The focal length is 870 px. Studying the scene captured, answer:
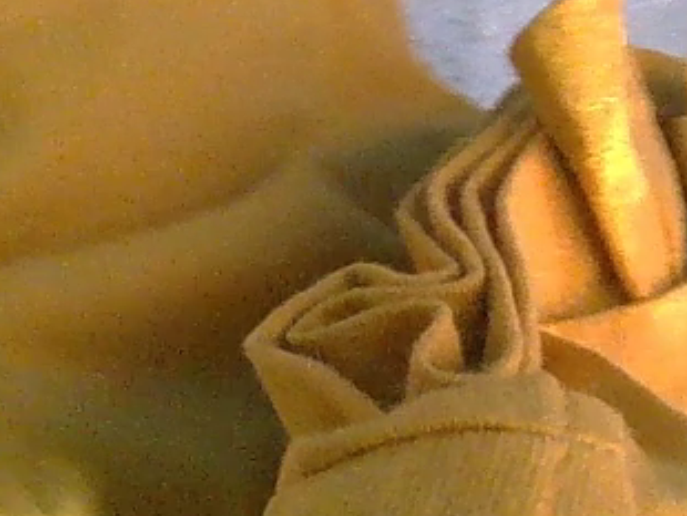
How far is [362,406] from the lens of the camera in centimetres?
8.4

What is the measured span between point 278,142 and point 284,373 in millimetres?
127

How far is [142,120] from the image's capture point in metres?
0.186

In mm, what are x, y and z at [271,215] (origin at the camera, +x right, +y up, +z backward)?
(-15, 9, -190)

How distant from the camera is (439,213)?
0.360 feet

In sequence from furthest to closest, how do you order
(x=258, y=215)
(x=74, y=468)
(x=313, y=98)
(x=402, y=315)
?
(x=313, y=98) > (x=258, y=215) > (x=74, y=468) > (x=402, y=315)

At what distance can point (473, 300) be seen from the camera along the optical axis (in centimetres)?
9.9

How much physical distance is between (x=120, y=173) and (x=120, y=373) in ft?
0.141

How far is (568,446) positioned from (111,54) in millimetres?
146

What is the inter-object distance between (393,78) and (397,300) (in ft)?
0.556

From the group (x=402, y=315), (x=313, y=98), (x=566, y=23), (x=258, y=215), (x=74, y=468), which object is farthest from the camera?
(x=313, y=98)

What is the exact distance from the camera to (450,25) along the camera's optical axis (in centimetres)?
30.4

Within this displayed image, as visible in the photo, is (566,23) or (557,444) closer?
(557,444)

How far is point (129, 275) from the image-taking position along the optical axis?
0.539ft

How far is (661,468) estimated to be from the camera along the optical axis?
0.253 feet

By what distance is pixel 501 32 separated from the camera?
0.333 m

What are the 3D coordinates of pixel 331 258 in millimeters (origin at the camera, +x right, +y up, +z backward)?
(-2, 0, -191)

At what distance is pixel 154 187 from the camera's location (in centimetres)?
18.4

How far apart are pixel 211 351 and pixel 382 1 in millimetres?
139

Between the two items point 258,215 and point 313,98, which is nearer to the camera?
point 258,215

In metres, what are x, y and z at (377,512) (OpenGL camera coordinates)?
(0.003, -0.019, -0.067)

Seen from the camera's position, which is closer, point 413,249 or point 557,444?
point 557,444
